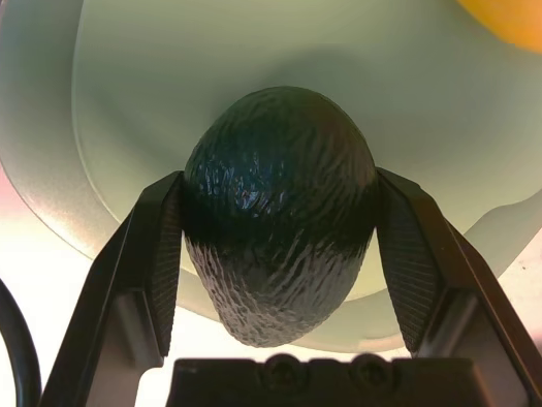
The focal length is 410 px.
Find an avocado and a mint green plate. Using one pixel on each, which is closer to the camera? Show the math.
Avocado: at (279, 194), depth: about 9.8 cm
Mint green plate: at (146, 19), depth: about 14.1 cm
Depths: 9.8 < 14.1
Closer: avocado
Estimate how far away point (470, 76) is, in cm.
14.8
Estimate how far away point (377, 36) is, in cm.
14.3
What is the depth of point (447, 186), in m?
0.161
